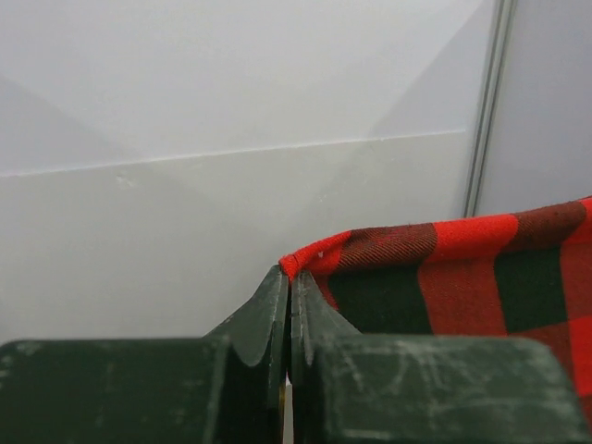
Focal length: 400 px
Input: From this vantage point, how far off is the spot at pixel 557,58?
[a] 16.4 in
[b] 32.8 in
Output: [b] 32.8 in
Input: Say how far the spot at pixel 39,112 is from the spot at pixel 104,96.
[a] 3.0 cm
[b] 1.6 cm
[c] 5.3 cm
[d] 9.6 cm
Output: [d] 9.6 cm
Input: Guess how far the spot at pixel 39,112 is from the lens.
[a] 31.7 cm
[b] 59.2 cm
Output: [b] 59.2 cm
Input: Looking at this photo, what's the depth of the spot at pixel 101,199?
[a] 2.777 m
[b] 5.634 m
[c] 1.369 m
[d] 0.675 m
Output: [d] 0.675 m
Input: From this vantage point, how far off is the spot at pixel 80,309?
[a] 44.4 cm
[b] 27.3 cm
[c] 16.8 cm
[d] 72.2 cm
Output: [d] 72.2 cm
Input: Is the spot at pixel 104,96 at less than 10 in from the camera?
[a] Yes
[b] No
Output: [b] No
